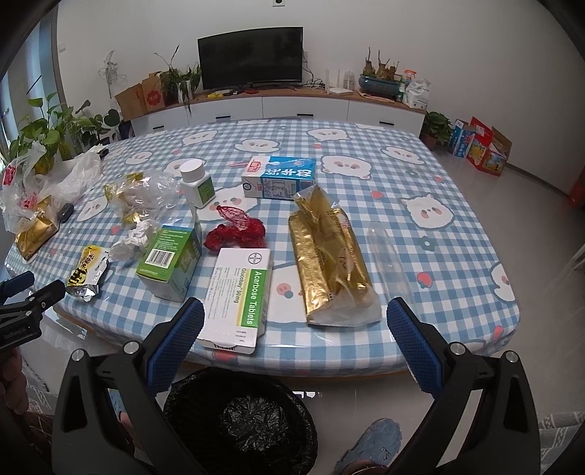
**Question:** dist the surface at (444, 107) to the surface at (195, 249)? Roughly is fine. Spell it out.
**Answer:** Eighty-two inches

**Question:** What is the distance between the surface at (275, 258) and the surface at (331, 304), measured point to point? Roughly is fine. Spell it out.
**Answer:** Four inches

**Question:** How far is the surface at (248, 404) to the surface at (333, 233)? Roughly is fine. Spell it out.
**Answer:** Twenty-three inches

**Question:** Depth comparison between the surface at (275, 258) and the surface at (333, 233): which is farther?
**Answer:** The surface at (275, 258)

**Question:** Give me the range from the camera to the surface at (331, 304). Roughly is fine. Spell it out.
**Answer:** Seven inches

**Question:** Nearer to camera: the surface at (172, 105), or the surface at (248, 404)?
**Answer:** The surface at (248, 404)

